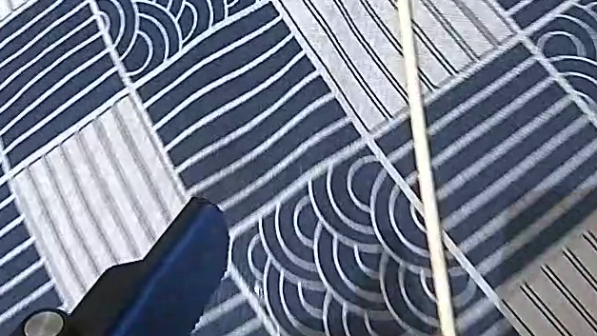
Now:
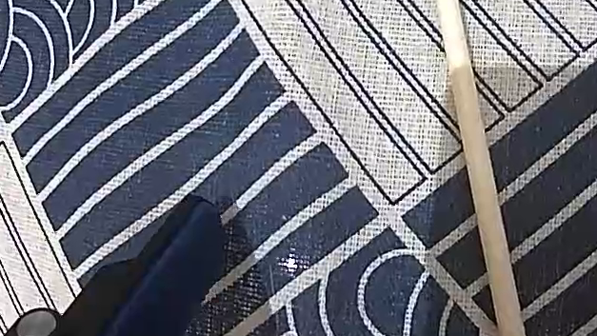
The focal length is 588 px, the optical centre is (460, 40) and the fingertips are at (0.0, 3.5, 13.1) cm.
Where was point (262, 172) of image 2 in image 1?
[298, 112]
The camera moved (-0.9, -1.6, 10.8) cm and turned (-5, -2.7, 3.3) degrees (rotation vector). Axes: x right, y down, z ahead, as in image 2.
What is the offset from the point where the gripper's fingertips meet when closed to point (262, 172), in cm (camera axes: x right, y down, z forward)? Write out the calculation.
Same point in image 1: (298, 112)
Lens distortion: significant, but it mostly cancels in the depth
With the camera's turn undone = (298, 112) rotated by (5, 2.7, -3.3) degrees = (331, 68)
Parallax in y = 68 - 172 = -104 px
Pixels from centre = 68 - 40 = 28 px
Depth = (focal length * move down - pixels from centre * move ahead) / parallax = (588 * (-1.6) - 28 * 10.8) / (-104) = (-940.8 - 302.4) / (-104) = -1243.2 / (-104) = 12.0 cm
Right of the camera ~ -4.3 cm
Down from the camera ~ 2.8 cm
Offset = (right, down, depth) - fingertips = (-4.3, 2.8, 12.0) - (0.0, 3.5, 13.1) = (-4.3, -0.7, -1.1) cm
If I closed now, would that point be between the fingertips? maybe
